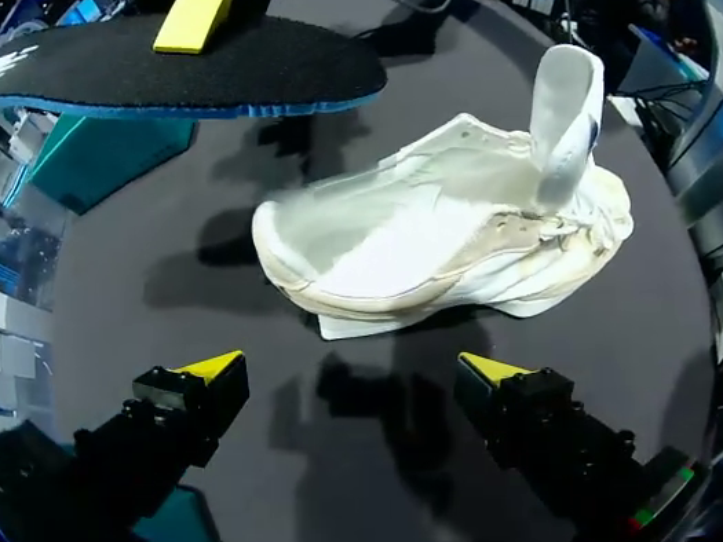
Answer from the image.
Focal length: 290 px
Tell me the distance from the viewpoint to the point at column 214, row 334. 23.5 centimeters
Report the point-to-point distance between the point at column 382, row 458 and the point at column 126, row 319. 30.8 centimeters
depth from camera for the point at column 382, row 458 18.6 centimeters
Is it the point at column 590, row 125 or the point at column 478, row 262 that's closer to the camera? the point at column 590, row 125
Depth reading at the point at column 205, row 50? 7.4 centimeters
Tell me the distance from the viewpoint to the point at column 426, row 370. 20.3 centimeters
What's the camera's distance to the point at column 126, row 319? 25.5 centimeters
